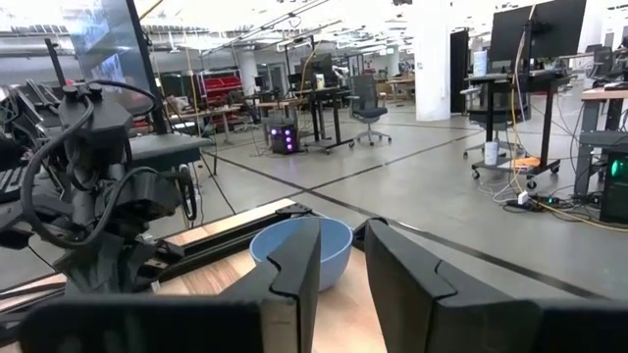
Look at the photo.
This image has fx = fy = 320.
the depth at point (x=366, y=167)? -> about 4035 mm
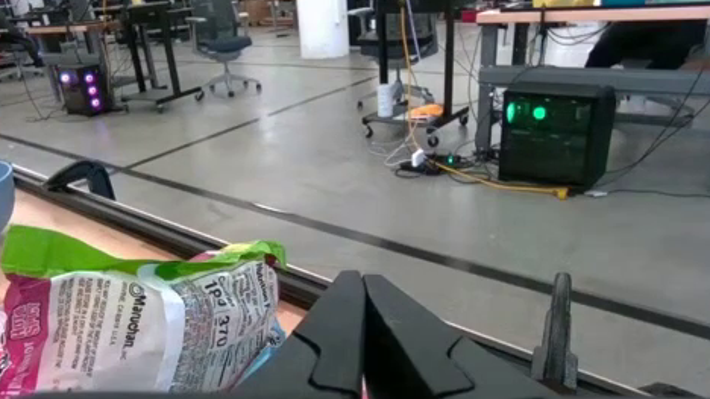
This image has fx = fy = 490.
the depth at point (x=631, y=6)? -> about 2415 mm
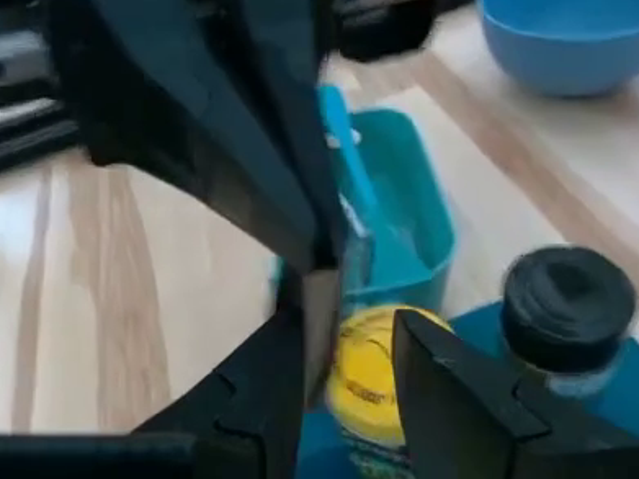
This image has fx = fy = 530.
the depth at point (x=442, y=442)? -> about 78 mm
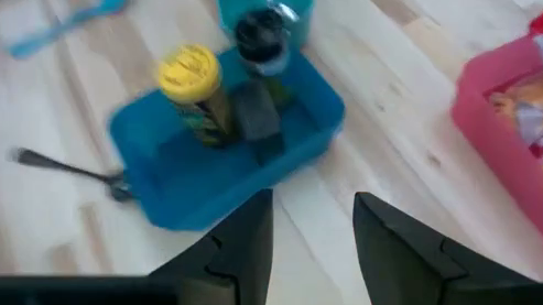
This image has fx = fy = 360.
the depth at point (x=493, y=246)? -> about 305 mm
